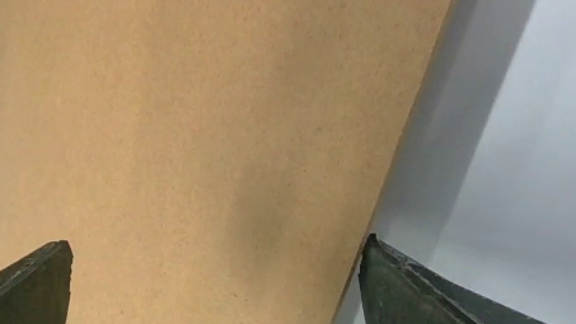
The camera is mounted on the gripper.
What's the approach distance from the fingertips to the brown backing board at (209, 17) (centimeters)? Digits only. 9
